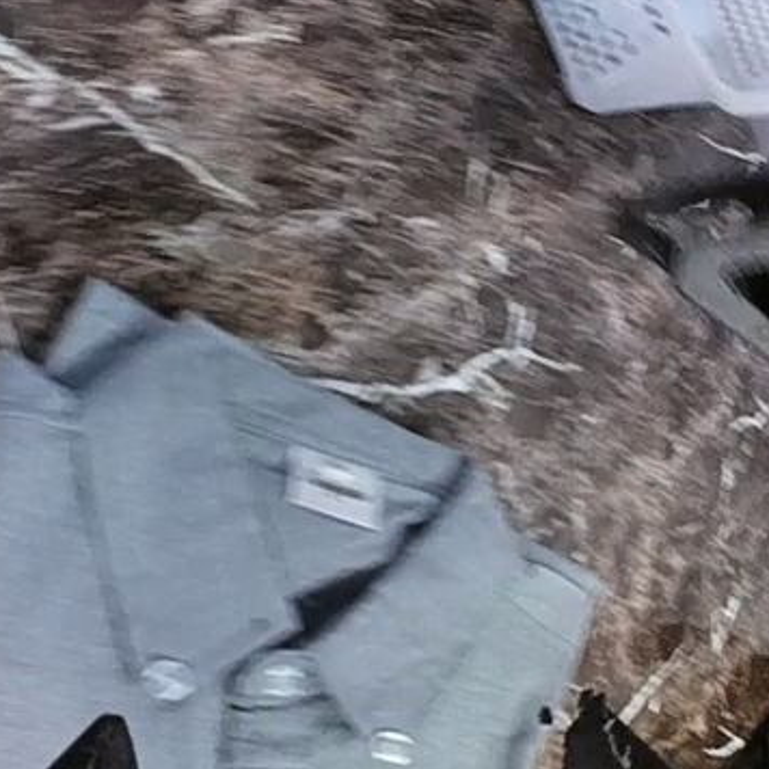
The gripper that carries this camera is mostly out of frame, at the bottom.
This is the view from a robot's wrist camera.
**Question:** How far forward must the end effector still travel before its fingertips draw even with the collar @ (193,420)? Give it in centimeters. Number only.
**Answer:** 13.3

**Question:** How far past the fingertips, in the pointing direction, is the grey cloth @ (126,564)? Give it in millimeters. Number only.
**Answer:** 96

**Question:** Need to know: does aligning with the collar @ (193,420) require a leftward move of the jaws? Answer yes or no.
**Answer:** yes

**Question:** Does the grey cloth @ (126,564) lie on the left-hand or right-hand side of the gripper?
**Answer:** left

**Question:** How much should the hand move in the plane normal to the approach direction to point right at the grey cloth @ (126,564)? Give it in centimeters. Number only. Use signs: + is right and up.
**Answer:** -6.3, -4.9

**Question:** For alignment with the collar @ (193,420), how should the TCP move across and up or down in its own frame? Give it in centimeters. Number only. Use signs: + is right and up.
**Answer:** -4.7, -2.1

